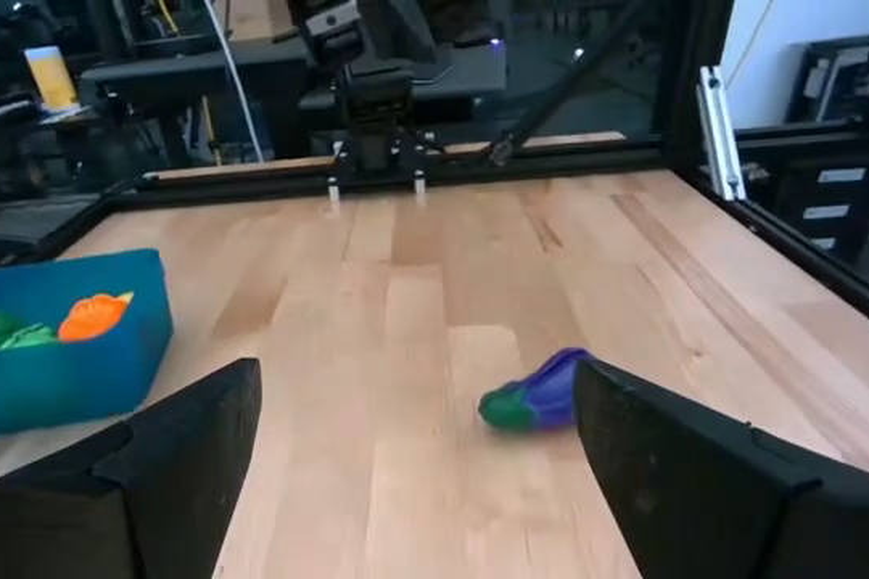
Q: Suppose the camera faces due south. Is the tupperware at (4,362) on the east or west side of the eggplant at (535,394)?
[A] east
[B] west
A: A
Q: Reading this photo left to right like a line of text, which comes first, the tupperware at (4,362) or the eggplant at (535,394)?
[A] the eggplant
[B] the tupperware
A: B
